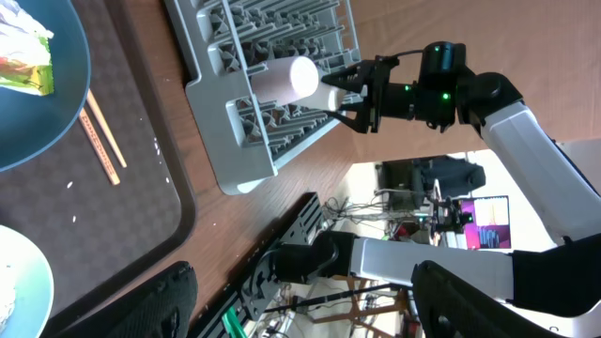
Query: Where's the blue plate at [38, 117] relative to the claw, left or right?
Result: Left
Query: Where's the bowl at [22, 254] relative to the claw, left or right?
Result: Left
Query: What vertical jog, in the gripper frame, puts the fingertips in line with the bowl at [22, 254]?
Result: Down: 85 mm
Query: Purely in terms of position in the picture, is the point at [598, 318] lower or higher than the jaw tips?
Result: Lower
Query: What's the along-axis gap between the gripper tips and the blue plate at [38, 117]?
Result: Around 168 mm
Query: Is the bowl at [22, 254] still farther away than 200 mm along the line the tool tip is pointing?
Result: No
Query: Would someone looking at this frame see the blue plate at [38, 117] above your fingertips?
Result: Yes
